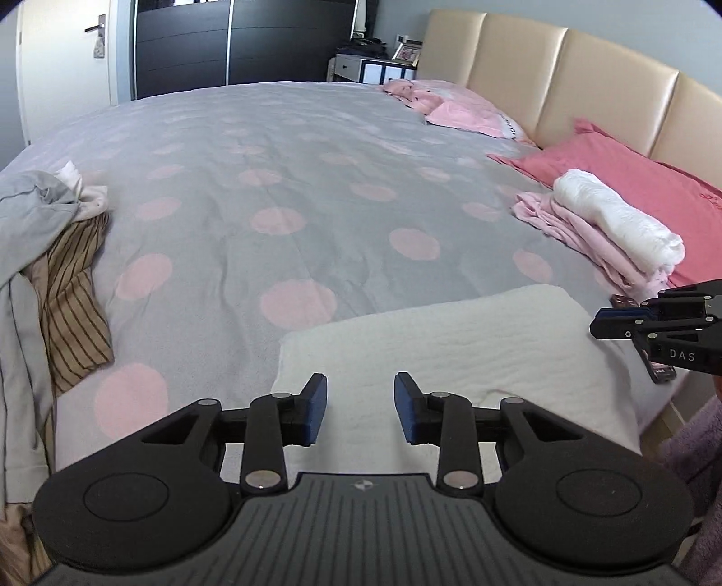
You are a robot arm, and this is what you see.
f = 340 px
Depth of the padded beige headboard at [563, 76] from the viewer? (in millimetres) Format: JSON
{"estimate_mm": 851}
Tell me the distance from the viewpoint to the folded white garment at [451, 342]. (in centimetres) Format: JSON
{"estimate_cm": 22.5}
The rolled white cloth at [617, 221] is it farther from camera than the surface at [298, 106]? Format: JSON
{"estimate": false}
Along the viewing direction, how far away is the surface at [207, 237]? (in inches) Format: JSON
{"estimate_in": 14.7}
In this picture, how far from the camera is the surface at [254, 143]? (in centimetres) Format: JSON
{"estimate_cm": 64.3}
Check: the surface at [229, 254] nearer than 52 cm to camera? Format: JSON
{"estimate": true}
